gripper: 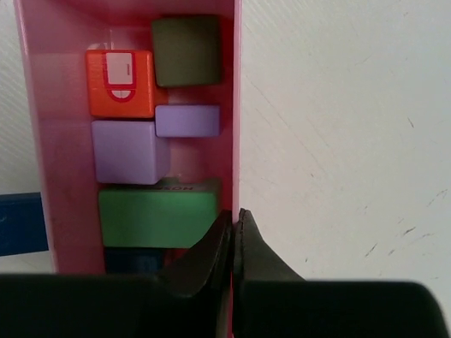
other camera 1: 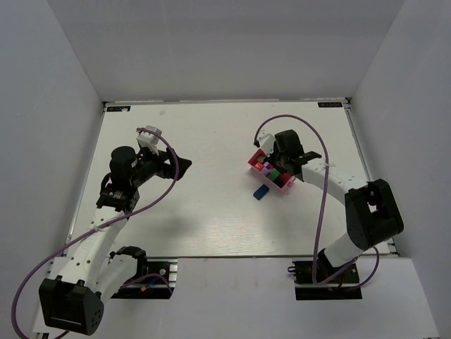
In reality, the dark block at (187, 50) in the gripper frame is one inch wide.
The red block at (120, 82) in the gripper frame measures one inch across.
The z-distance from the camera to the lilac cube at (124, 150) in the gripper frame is six inches.
